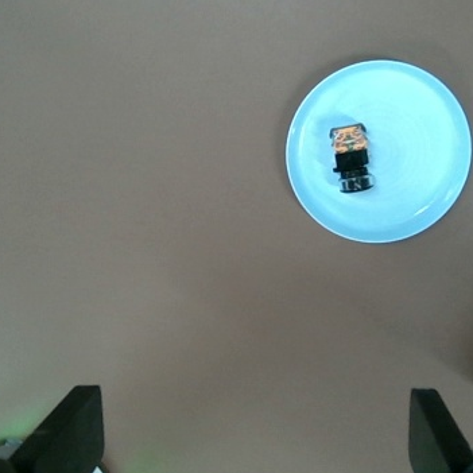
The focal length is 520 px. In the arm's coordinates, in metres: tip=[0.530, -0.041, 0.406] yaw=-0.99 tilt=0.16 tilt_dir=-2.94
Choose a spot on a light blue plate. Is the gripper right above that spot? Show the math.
Light blue plate: pixel (414, 121)
Going straight down, the gripper lands at: (300, 191)
Error right in the image: about 0.116 m
Error up in the image: about 0.070 m
Image right, in the arm's axes = (cos(yaw), sin(yaw)) = (cos(-0.99), sin(-0.99)) = (0.549, -0.836)
Image up, in the arm's axes = (-sin(yaw), cos(yaw)) = (0.836, 0.549)
Move = error right * image right + error up * image up = 0.116 * (0.549, -0.836) + 0.070 * (0.836, 0.549) = (0.122, -0.059) m
Target = tip + move = (0.530, -0.041) + (0.122, -0.059) = (0.652, -0.100) m
Distance to move = sqrt(0.122^2 + (-0.059)^2) = 0.136 m
Lined up (within 0.02 m)? 0.136 >= 0.02, so no
